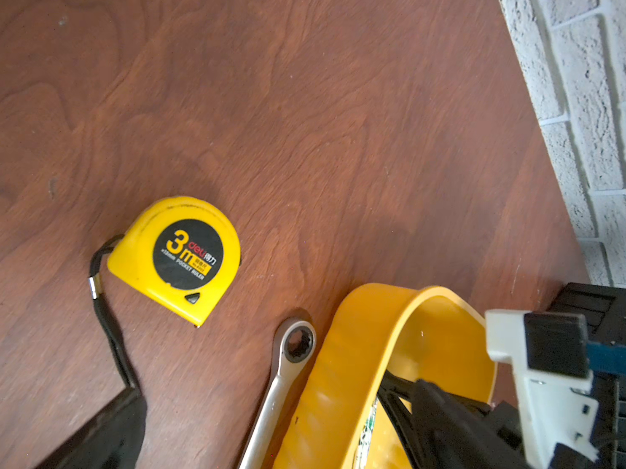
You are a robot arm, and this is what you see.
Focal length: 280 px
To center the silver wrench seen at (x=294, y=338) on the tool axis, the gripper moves 1 cm right and 8 cm down.
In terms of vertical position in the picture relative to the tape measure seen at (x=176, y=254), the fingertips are further down.
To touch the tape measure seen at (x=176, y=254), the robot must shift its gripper 5 cm left, 1 cm up and 6 cm forward.
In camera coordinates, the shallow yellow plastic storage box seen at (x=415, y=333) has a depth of 28 cm.
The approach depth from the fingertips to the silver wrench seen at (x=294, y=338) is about 9 cm.
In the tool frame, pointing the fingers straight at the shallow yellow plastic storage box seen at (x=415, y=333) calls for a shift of 13 cm right and 12 cm down.
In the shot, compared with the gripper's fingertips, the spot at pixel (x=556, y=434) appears lower.
